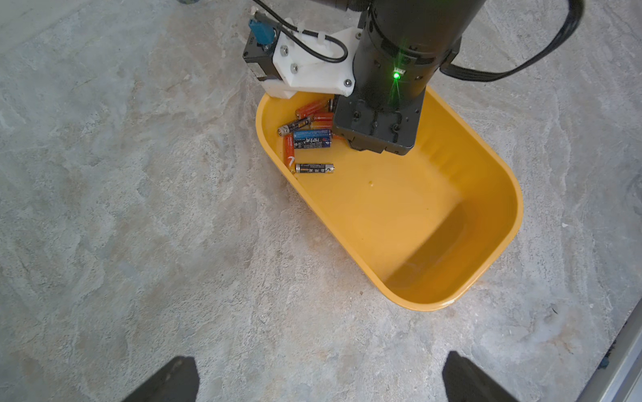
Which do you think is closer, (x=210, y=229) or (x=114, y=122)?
(x=210, y=229)

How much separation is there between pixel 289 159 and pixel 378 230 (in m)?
0.121

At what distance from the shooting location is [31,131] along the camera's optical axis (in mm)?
307

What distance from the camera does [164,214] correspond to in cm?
28.9

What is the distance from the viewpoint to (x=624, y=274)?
29.5 centimetres

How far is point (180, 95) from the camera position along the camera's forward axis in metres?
0.327

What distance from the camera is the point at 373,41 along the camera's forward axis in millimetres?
180

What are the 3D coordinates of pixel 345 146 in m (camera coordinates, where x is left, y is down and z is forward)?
(-0.028, -0.058, 0.315)

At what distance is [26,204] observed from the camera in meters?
0.285

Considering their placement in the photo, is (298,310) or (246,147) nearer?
(298,310)

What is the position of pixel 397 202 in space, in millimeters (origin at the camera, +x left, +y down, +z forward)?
(-84, 2, 301)

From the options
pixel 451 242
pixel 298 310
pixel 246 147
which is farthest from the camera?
pixel 246 147

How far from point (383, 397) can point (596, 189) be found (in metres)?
0.338

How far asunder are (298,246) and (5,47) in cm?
41.7

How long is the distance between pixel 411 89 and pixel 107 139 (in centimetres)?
32.4

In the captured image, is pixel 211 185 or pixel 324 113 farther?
pixel 324 113

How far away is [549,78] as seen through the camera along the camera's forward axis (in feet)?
1.194

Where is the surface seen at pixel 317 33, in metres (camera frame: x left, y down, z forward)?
(0.003, -0.121, 0.214)

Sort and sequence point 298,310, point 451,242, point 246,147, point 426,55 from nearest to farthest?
1. point 426,55
2. point 298,310
3. point 451,242
4. point 246,147

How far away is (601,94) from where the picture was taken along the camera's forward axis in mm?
361

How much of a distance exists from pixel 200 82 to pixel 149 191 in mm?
135

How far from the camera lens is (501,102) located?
0.349 metres

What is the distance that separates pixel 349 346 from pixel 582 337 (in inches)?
9.64
